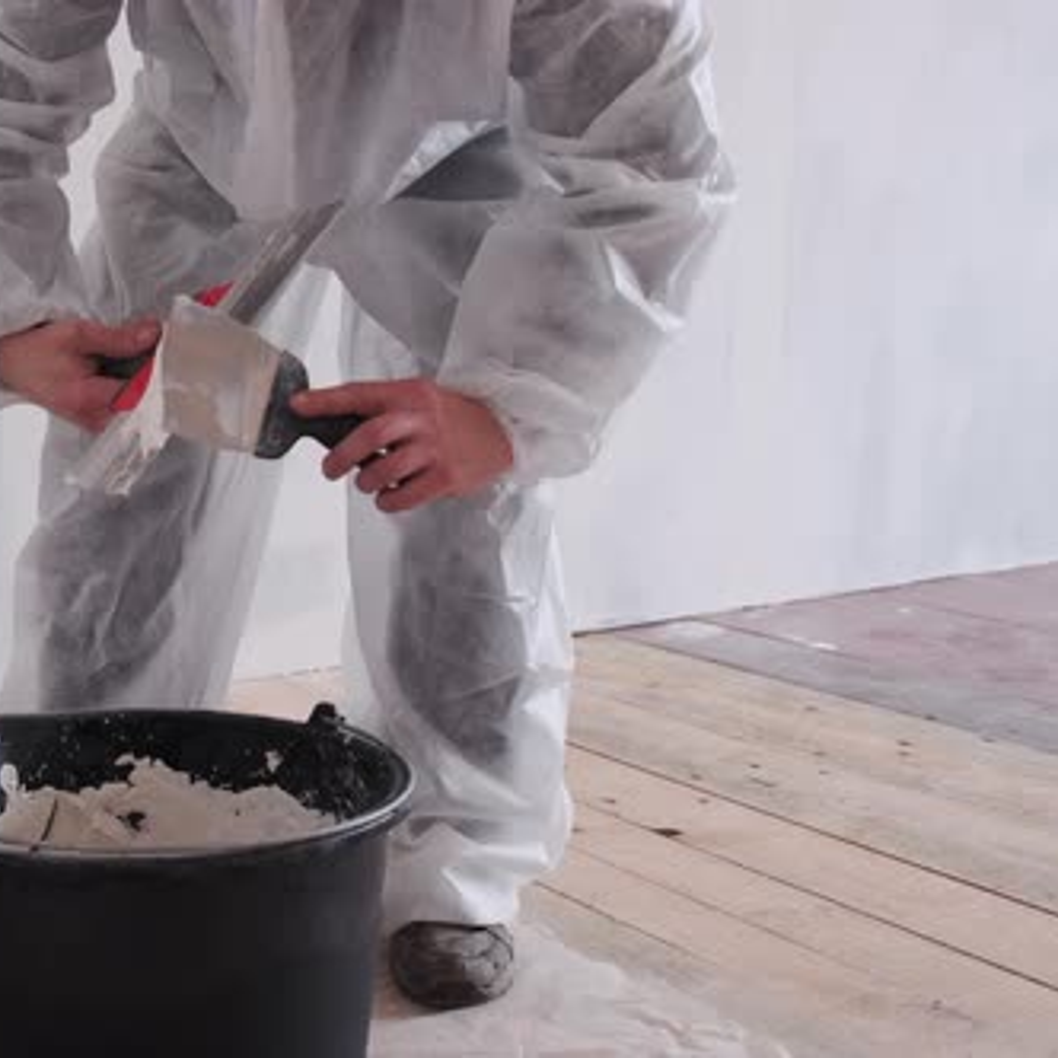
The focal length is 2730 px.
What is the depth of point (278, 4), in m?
2.04
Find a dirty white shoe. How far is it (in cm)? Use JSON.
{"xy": [450, 963], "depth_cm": 218.5}
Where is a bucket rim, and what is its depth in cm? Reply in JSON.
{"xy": [138, 858], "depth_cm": 178.2}
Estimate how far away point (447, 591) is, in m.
2.27
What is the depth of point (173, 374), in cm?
196.3
